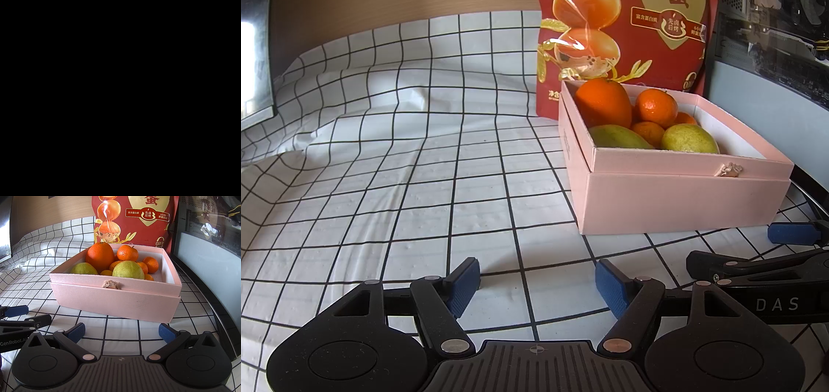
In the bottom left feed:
the depth at point 82,334? No need to be exact. -> 13 centimetres
Tell me how far into the scene the tall red glossy snack bag at 135,220 sits, measured from the camera. No need to be exact. -> 24 centimetres
Under 36 centimetres from the camera, the large orange at 100,255? (Y/N) -> Y
Determine the additional camera distance of the yellow-green pear at 127,270 over the pale pink square cardboard box at 114,301. No need to be exact. -> 3 centimetres
Give me the depth of the small beige tuft at 111,284. No need to be exact. -> 14 centimetres
At what distance from the camera does point 200,290 appear? No need to be exact. -> 19 centimetres
